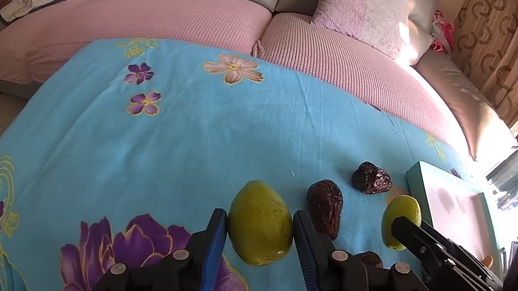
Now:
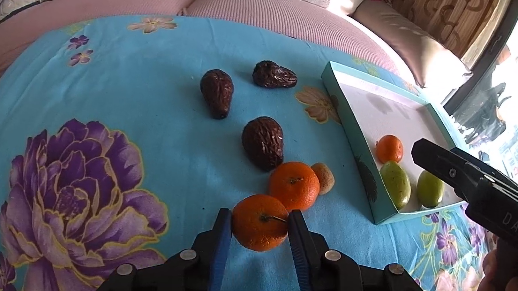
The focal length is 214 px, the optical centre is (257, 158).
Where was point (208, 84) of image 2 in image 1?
[319, 202]
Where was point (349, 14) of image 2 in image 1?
[413, 65]
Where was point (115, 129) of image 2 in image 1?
hidden
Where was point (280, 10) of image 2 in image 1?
[359, 65]
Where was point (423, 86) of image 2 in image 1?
[475, 159]
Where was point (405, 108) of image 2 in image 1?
[463, 199]
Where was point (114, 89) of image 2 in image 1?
[199, 177]
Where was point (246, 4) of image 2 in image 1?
[327, 53]
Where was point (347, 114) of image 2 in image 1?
hidden
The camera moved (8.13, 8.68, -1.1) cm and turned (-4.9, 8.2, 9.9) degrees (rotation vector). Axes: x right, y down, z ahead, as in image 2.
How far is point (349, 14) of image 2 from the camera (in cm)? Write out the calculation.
In image 1: (413, 65)
Lens distortion: too large to triangulate
Estimated depth ≈ 80.2 cm
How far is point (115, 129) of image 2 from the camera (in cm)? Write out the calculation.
In image 1: hidden, so can't triangulate
Estimated depth ≈ 16.0 cm
